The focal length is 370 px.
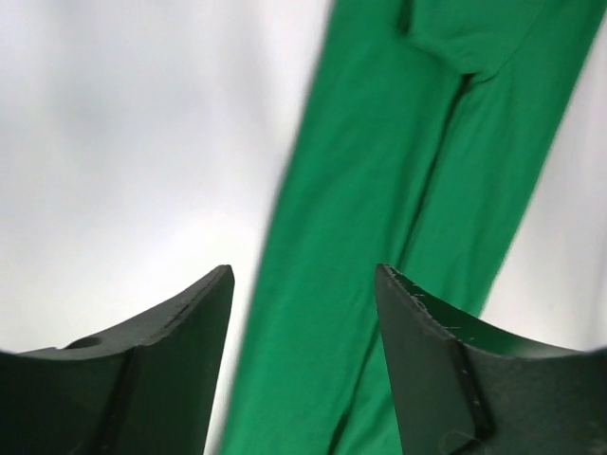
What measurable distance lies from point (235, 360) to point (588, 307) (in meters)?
0.394

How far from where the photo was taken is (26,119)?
0.197 meters

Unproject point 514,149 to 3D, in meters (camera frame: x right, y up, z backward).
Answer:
(0.167, 0.066, -0.296)

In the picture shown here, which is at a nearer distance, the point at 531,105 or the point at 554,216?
the point at 531,105

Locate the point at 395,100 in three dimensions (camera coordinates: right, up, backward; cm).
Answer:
(6.1, 8.9, -25.3)

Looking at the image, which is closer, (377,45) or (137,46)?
(137,46)

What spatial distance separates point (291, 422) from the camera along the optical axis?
1.022 ft

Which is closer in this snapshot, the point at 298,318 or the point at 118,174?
the point at 118,174

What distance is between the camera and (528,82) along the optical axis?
28.5 cm

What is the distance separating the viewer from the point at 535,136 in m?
0.300

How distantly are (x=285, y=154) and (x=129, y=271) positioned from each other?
0.415ft

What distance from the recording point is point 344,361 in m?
0.313

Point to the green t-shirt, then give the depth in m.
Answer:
(398,238), 0.287 m

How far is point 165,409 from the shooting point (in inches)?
3.18

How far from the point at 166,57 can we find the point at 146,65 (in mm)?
12

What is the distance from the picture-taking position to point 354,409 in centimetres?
33.2

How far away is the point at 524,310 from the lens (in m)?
0.376

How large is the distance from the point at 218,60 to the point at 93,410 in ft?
0.682
